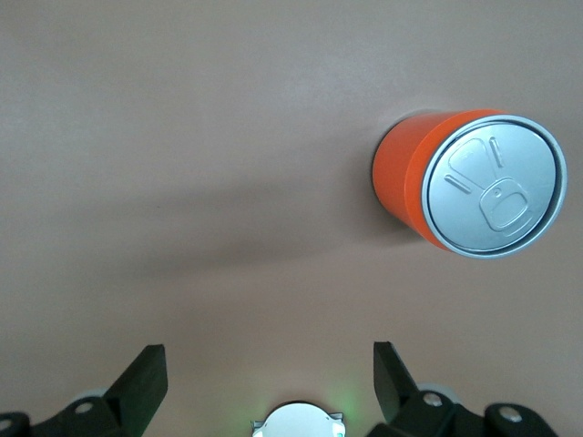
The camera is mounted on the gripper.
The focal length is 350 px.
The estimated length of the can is 9.5 inches.
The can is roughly 6.6 inches across.
